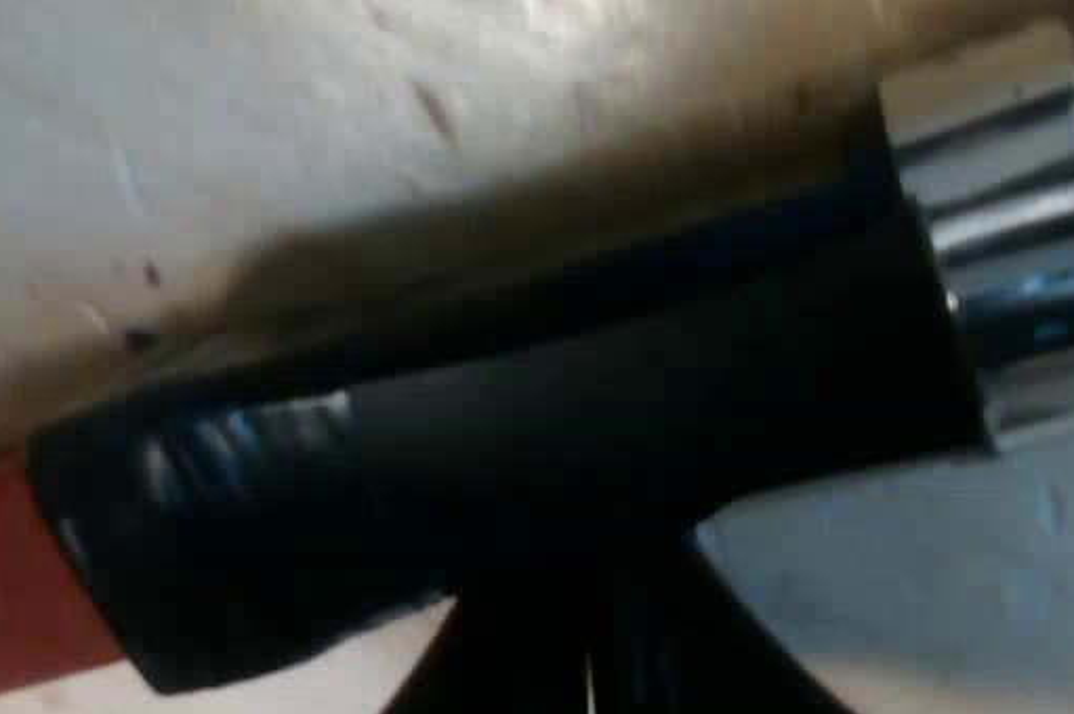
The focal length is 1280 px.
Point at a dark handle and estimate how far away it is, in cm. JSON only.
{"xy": [251, 513], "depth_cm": 10.0}
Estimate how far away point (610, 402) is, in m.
0.092
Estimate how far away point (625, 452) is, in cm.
9.3
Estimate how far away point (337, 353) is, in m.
0.098
